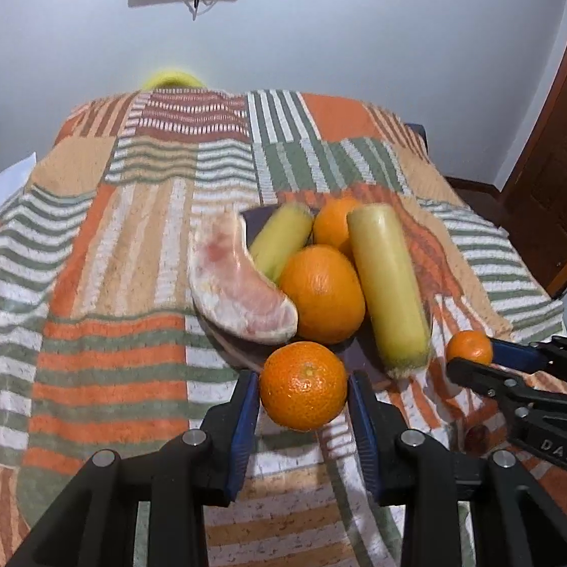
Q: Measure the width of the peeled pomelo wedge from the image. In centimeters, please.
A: 4.3
